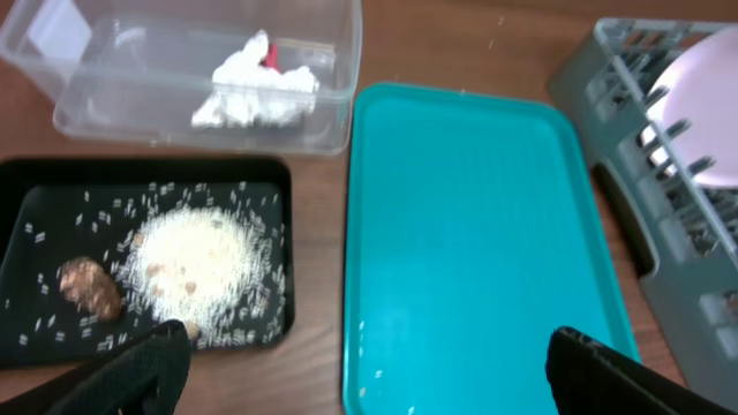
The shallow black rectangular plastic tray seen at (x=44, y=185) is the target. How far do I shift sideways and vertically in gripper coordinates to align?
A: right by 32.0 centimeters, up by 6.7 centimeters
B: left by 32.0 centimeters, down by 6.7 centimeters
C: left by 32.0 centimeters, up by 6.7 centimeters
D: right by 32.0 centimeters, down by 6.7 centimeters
B
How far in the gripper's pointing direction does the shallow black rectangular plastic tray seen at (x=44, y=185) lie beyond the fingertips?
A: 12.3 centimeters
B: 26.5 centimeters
B
